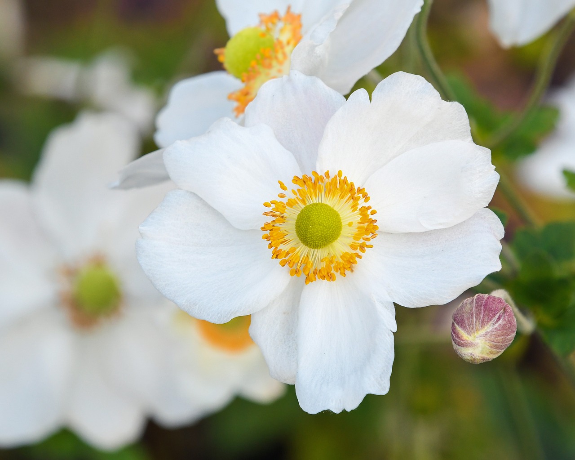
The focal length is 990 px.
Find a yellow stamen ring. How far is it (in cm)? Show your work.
Position in the image: (320, 226)
Edge pixels: (272, 257), (369, 196)
Span in the image = sqrt((369 - 272)^2 + (257 - 196)^2) = 115 px
True span: about 2.2 cm
Depth = focal length * true span / span in the image = 990 * 2.2 / 115 = 18.9 cm
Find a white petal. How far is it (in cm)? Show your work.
Position in the image: (388, 126)
Edge pixels: (318, 155), (460, 104)
Span in the image = sqrt((460 - 318)^2 + (155 - 104)^2) = 151 px
True span: about 2.8 cm
Depth = focal length * true span / span in the image = 990 * 2.8 / 151 = 18.4 cm
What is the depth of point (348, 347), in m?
0.191
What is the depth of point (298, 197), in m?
0.194
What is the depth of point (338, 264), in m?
0.195
